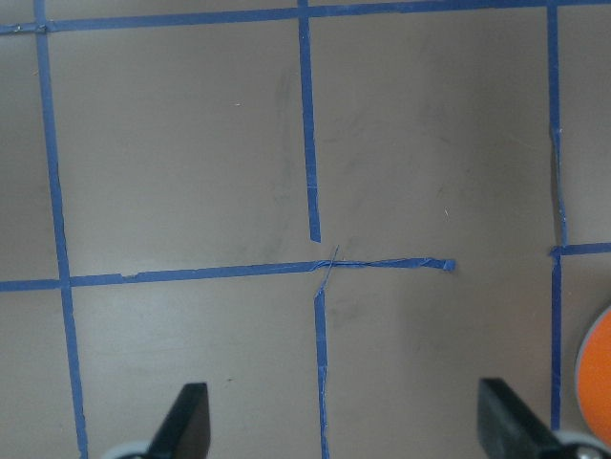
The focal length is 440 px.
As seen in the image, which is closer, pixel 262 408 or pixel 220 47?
pixel 220 47

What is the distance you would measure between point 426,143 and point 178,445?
0.372 meters

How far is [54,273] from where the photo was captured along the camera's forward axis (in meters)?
0.427

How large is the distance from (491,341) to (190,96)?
0.379 metres

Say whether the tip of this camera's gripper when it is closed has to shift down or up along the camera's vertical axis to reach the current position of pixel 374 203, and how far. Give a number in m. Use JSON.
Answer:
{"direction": "up", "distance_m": 0.085}

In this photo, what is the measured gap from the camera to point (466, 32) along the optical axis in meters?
0.417

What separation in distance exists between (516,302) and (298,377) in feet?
0.755

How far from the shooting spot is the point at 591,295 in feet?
1.451

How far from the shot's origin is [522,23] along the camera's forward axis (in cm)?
41.7

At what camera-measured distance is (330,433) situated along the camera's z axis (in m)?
0.448

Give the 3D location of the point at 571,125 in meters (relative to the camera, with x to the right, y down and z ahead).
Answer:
(0.256, -0.102, 0.427)

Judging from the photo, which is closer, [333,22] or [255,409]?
[333,22]

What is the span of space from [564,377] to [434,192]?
232 millimetres

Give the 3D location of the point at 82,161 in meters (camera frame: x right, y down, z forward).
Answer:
(-0.212, -0.066, 0.418)

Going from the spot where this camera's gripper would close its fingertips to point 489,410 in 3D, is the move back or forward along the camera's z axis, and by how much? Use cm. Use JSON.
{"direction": "back", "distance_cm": 2.4}

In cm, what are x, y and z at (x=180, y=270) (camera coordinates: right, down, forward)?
(-12.2, 3.8, 43.0)

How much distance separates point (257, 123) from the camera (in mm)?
419

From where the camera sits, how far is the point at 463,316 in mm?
441

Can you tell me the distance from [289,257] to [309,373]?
118 mm

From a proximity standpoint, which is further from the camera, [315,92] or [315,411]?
[315,411]

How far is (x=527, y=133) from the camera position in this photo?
0.427 m

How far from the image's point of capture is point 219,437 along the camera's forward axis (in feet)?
1.462

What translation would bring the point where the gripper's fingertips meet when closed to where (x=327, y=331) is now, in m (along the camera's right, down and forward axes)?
(0.009, 0.041, 0.278)

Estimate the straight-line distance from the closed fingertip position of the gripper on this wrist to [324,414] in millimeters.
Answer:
313

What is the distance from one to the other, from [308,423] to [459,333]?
0.176 m
